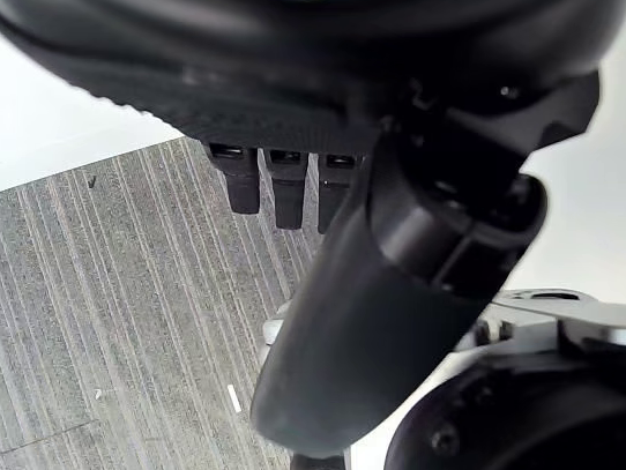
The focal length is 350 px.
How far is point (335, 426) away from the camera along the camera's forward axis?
0.243ft

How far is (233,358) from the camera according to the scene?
620mm

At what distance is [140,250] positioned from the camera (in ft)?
2.065

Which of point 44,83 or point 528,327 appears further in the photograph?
point 44,83

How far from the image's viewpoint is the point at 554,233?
0.311 meters

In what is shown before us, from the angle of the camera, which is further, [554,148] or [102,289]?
[102,289]

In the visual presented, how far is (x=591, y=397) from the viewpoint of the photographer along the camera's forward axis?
0.063 m

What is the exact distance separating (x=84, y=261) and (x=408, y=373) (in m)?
0.692

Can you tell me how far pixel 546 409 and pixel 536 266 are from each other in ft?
1.198

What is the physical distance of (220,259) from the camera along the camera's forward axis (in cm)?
62.7

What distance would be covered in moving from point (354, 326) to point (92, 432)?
735 mm

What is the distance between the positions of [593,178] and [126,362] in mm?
690

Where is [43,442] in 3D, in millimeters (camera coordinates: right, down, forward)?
(-441, 342, 613)

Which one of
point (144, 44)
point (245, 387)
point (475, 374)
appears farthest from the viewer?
point (245, 387)

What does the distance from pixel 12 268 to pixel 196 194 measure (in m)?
0.321

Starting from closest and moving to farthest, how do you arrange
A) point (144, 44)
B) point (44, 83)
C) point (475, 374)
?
point (144, 44), point (475, 374), point (44, 83)

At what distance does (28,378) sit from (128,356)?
163 millimetres

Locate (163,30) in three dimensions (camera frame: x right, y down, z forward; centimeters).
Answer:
(-1.9, -2.6, 4.7)

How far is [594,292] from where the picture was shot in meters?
0.286

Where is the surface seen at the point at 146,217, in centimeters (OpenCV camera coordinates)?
(-28.3, -3.0, 63.2)

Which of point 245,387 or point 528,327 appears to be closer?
point 528,327

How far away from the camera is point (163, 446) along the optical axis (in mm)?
615

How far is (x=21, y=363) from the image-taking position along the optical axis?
0.621 m
